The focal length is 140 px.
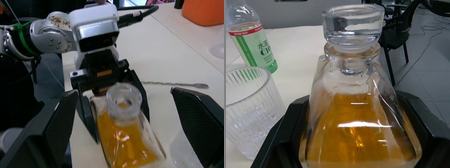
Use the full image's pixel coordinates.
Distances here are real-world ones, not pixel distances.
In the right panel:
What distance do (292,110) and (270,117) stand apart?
91 millimetres

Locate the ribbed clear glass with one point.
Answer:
(250, 104)

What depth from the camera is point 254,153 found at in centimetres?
15.8

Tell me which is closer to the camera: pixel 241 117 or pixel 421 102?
pixel 421 102

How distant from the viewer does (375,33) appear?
0.219 ft

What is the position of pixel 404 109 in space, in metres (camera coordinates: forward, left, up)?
(0.074, -0.036, -0.014)

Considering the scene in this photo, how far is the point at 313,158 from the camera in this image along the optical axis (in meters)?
0.06

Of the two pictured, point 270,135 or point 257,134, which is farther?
point 257,134

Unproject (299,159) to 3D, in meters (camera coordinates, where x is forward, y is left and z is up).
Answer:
(0.064, 0.017, -0.035)

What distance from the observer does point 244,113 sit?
0.12 metres

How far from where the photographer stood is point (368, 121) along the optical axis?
0.230 ft

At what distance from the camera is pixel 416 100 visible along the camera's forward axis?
73 mm

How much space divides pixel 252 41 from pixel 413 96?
301mm

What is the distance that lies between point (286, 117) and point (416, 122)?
62 mm

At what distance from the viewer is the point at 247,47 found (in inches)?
10.83

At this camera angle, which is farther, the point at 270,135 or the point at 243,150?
the point at 243,150

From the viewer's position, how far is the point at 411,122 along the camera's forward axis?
0.07m
